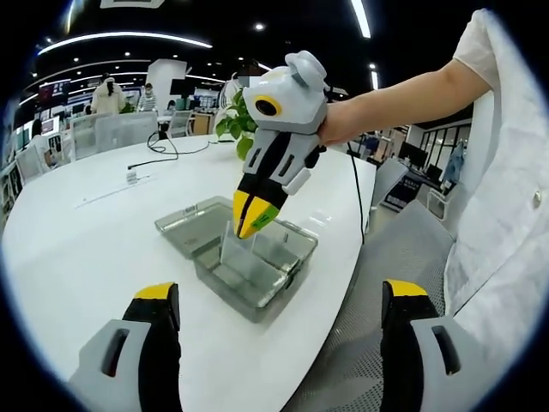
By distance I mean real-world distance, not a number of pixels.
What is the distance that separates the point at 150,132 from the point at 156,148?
1.057 ft

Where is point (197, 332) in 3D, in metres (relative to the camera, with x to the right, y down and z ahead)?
(-0.094, 0.148, 0.156)

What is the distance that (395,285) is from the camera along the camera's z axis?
3.46 inches

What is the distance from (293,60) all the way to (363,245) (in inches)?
15.01

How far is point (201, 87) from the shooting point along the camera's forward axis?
14.668ft

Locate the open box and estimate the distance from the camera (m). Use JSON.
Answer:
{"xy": [230, 292], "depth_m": 0.178}

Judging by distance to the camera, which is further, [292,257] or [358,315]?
[292,257]

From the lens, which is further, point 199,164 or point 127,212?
point 199,164

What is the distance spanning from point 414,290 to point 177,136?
3.16 metres

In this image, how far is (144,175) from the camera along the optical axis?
466mm

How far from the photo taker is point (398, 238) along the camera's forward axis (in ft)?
0.91

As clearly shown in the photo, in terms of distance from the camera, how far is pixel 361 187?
0.78m

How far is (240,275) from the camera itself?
0.817 ft

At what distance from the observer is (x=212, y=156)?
74.5 cm

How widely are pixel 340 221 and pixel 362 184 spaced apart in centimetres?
47.0

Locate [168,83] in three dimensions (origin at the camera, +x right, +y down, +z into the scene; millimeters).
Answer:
(-3288, -3624, 3732)

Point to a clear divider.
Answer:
[233,250]

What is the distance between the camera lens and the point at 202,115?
161.28 inches

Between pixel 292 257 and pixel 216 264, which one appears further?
pixel 292 257
